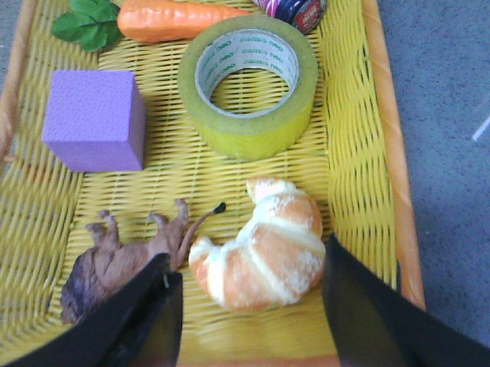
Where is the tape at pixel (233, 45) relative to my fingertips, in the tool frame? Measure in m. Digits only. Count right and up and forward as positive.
(-0.012, +0.061, +0.243)
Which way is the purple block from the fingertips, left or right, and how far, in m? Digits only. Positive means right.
-0.112
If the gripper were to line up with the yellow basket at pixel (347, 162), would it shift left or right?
right
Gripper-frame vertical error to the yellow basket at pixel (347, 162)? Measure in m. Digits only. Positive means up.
-0.022
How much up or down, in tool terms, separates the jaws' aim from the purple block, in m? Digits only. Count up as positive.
+0.015
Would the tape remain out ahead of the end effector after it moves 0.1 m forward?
yes
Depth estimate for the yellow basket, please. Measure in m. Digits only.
0.289
